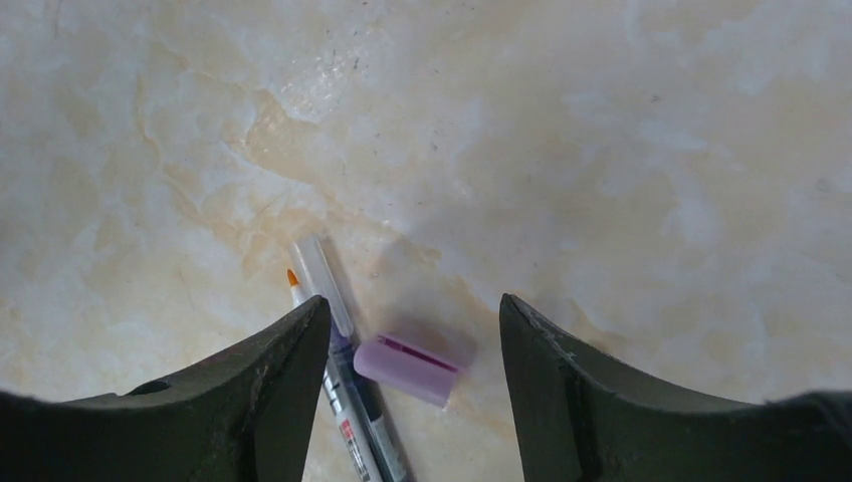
(1) Estimate the left/right move needed to align the gripper with the purple cap. I need it in m. Number only. Use signs: + is right.
Solution: -0.01
